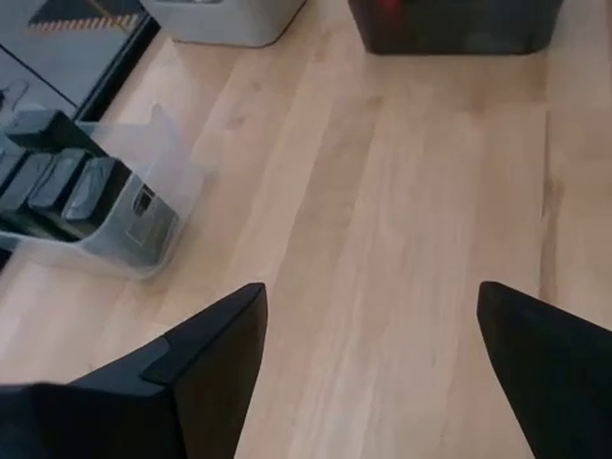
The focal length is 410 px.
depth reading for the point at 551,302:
25.4 centimeters
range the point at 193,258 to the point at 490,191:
25.0 centimeters
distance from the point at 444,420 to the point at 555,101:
26.8 centimeters
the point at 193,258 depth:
36.3 centimeters
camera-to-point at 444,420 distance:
24.1 centimeters
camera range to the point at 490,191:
30.7 centimeters
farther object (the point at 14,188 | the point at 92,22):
the point at 92,22
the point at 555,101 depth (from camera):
33.0 centimeters
